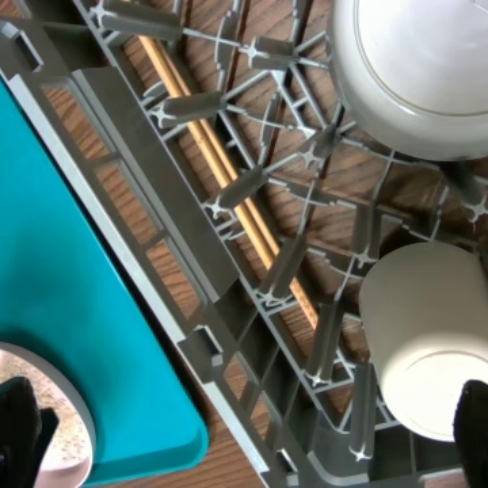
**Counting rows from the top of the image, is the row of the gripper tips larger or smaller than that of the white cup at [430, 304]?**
larger

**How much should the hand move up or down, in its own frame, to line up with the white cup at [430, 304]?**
down: 0.035 m

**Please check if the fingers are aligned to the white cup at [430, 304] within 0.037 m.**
nope

